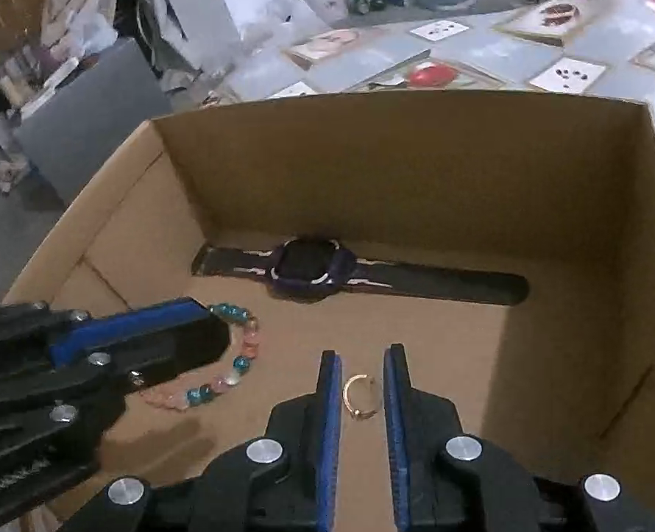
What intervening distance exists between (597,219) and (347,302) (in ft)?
0.50

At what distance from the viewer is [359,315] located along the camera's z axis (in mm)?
266

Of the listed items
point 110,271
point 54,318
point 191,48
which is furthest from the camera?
point 191,48

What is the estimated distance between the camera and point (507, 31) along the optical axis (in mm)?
437

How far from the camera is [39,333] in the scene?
0.456 ft

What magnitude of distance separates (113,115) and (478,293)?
1589mm

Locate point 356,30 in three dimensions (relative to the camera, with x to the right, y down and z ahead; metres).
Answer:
(0.036, -0.318, 0.556)

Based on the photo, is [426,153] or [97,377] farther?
[426,153]

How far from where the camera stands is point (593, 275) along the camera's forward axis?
0.22 m

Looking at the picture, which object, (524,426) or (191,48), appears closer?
(524,426)

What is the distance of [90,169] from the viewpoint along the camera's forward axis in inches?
58.61

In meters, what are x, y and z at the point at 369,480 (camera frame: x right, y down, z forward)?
(0.019, 0.103, 0.201)

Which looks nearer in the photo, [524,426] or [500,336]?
[524,426]

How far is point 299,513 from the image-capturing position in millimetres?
68

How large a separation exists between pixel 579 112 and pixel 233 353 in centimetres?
23.3

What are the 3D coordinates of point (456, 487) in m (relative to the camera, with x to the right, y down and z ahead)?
(0.023, 0.040, 0.073)

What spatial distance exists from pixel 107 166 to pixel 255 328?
14.0 cm

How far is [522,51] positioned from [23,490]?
0.50m

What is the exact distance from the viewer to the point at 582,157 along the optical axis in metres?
0.18

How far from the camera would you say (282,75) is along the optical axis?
20.53 inches

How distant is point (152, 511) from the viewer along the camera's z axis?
0.07 metres

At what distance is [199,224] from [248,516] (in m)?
0.29

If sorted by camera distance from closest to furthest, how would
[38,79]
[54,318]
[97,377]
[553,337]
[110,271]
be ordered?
[97,377], [54,318], [553,337], [110,271], [38,79]
